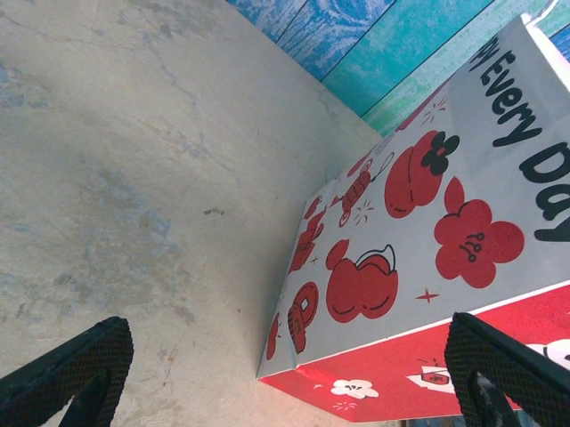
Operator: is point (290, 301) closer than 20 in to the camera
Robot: yes
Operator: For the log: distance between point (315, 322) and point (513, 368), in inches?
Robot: 7
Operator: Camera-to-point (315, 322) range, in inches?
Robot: 9
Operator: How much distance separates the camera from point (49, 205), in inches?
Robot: 10
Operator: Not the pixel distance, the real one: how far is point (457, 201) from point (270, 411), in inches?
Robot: 9
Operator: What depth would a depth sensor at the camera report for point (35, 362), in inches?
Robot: 3
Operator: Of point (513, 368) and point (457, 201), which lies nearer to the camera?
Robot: point (513, 368)
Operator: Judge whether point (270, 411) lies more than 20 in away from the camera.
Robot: no
